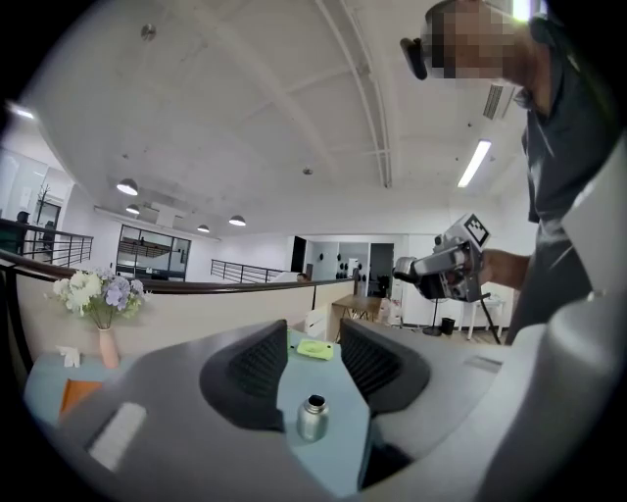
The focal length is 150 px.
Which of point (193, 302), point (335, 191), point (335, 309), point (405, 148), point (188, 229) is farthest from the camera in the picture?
point (188, 229)

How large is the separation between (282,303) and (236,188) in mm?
4777

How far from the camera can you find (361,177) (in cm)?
353.4

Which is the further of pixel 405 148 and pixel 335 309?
pixel 405 148

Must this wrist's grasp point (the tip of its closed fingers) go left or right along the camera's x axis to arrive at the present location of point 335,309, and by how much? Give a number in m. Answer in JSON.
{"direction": "right", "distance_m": 0.271}

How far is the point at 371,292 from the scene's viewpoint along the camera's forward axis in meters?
4.830

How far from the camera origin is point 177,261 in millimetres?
4767

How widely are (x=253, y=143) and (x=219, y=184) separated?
90.16 inches

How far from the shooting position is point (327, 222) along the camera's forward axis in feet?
13.379

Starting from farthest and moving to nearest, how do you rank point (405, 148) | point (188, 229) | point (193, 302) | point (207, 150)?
point (188, 229) > point (207, 150) > point (405, 148) > point (193, 302)

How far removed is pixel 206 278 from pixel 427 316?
24.892 feet

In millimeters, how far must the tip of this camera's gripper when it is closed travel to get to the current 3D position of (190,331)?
704

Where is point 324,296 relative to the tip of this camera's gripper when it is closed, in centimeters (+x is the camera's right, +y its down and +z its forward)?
(10.9, 48.5, 154.2)

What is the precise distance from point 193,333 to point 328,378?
1.915 feet

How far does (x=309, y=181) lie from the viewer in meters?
3.986

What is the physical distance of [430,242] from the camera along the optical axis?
2.842 metres

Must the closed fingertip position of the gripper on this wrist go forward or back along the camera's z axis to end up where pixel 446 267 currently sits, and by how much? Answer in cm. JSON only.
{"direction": "forward", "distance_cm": 7.8}

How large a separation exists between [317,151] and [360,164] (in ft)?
3.353

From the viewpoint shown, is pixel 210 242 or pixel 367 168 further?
pixel 210 242

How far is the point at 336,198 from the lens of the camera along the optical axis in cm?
404.8

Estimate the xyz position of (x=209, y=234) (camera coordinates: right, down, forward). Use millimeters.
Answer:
(-4603, -663, 5629)

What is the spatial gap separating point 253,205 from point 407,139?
16.847 ft

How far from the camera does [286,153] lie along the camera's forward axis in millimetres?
2955

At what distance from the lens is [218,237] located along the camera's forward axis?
18.949 feet

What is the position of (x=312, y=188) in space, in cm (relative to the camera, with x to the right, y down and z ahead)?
(-8.0, -190.0, 436.6)

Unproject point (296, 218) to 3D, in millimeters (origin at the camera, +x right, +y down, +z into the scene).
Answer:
(-571, -998, 4531)

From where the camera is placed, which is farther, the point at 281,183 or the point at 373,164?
the point at 281,183
